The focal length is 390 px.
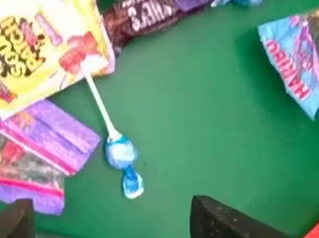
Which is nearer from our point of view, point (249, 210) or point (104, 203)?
point (104, 203)

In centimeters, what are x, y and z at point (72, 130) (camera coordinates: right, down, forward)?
(-5.8, 0.7, 26.0)

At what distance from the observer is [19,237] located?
79mm

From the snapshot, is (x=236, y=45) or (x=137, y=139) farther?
(x=236, y=45)

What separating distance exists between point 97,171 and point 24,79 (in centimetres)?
8.1

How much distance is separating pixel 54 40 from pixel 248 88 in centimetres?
14.1

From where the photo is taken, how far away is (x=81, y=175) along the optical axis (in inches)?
10.68

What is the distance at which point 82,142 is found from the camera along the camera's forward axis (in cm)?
26.0

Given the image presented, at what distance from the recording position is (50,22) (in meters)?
0.252

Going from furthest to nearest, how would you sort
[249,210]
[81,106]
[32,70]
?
1. [249,210]
2. [81,106]
3. [32,70]

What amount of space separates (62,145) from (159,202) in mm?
81

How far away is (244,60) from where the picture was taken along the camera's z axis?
0.997 feet

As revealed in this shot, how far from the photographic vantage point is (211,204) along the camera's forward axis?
0.102 m

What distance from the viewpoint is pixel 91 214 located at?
27.2 cm

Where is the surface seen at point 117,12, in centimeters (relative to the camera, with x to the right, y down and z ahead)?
(-2.8, -6.8, 26.1)

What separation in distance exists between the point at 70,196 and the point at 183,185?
8.1cm

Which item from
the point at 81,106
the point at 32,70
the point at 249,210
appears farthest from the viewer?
the point at 249,210

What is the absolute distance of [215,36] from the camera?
0.981 ft

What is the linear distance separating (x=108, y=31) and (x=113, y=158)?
8.4 centimetres

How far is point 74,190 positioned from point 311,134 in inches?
6.90

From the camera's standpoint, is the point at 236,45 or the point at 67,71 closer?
the point at 67,71

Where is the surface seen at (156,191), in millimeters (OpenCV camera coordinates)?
(-3, 52, 285)

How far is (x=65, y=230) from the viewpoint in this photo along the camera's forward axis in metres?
0.267
